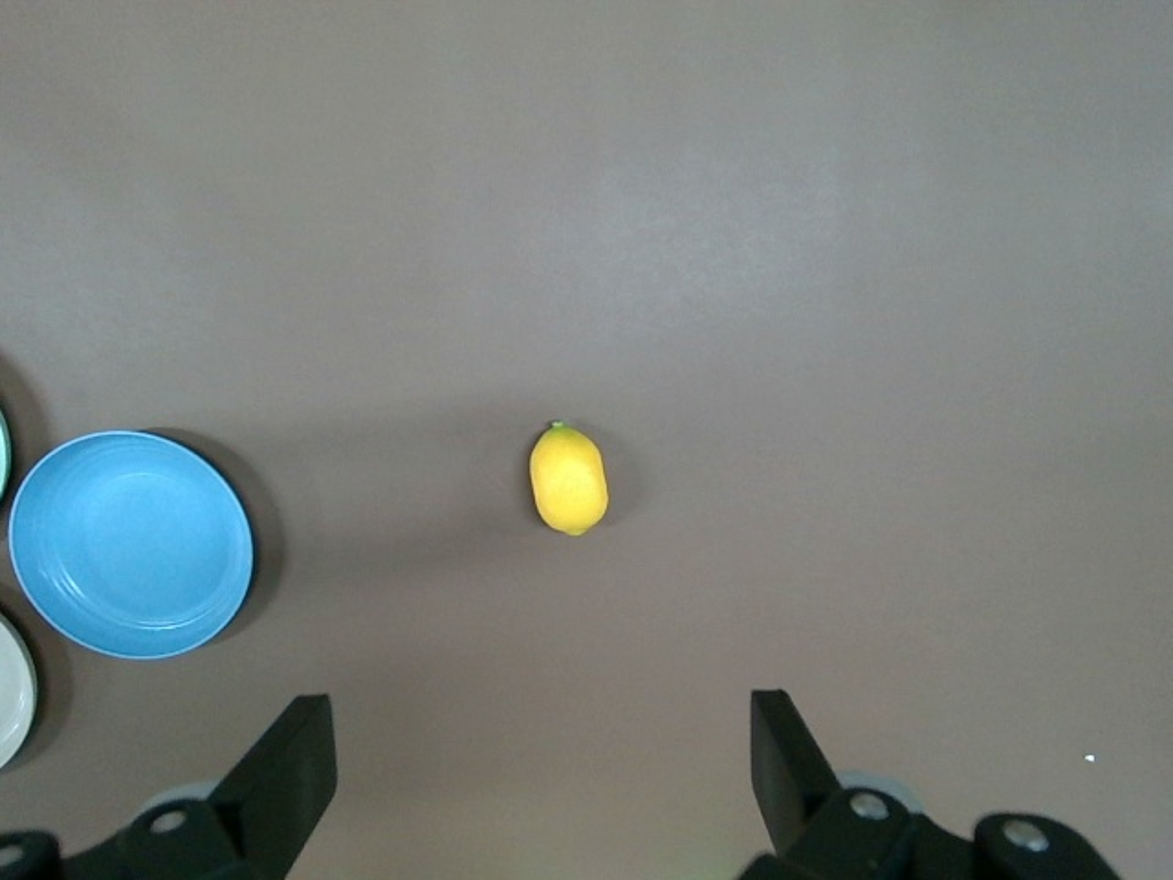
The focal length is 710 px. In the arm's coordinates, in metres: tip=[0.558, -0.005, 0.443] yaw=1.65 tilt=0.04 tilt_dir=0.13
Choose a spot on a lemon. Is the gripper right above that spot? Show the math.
Lemon: pixel (569, 477)
Where the gripper would land: (571, 439)
Error right in the image ≈ -0.002 m
Error up in the image ≈ -0.027 m
Image right, in the arm's axes = (cos(yaw), sin(yaw)) = (cos(1.65), sin(1.65)) = (-0.079, 0.997)
Image up, in the arm's axes = (-sin(yaw), cos(yaw)) = (-0.997, -0.079)
Move = error right × image right + error up × image up = -0.002 × (-0.079, 0.997) + (-0.027) × (-0.997, -0.079) = (0.027, 0.000) m
Goal = tip + move = (0.558, -0.005) + (0.027, 0.000) = (0.585, -0.005) m
Length of the move = √(0.027² + 0.000²) = 0.027 m
Lined up (within 0.02 m)? 0.027 ≥ 0.02, so no
